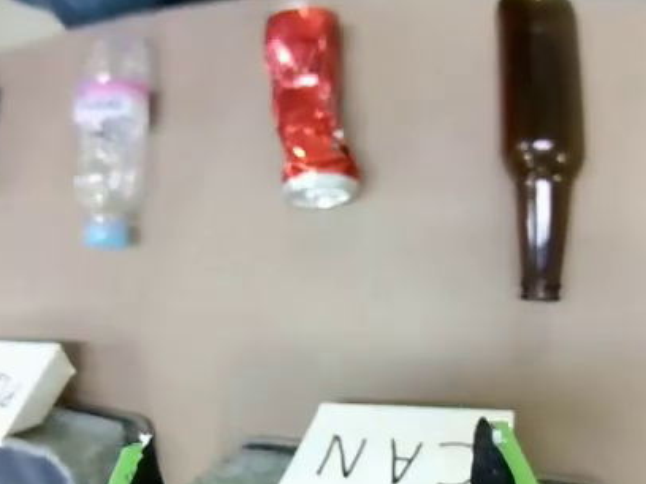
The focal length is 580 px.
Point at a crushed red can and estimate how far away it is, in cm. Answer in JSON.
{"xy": [301, 37], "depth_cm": 34.4}
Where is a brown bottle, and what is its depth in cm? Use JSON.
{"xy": [537, 26], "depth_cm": 29.6}
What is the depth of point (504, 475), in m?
0.12
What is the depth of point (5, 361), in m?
0.43
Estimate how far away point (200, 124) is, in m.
0.42
